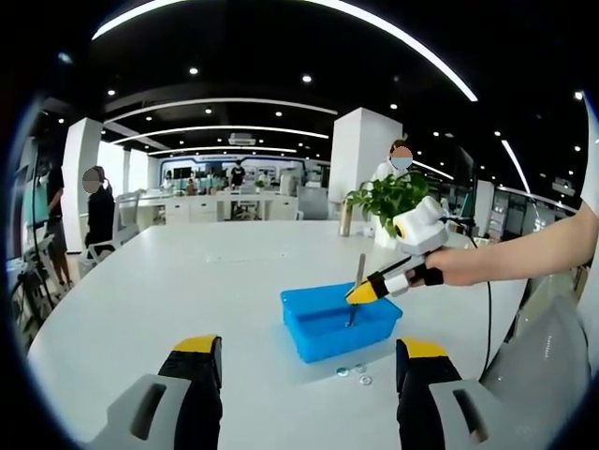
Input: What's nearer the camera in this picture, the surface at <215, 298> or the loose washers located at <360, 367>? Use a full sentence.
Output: Looking at the surface at <215, 298> and the loose washers located at <360, 367>, the camera sits closer to the loose washers located at <360, 367>.
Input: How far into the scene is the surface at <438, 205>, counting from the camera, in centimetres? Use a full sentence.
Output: From where the picture was taken, the surface at <438, 205> is about 24.2 centimeters away.
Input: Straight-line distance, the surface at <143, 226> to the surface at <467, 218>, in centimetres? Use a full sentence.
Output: The surface at <143, 226> and the surface at <467, 218> sit about 409.5 centimeters from each other.
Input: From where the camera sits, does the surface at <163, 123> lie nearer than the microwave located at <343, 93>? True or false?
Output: I can't tell, because I don't see any microwave.
